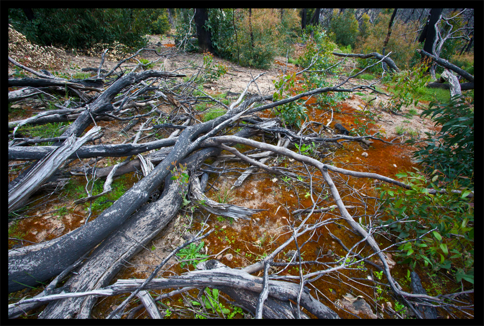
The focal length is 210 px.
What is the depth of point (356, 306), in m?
1.646
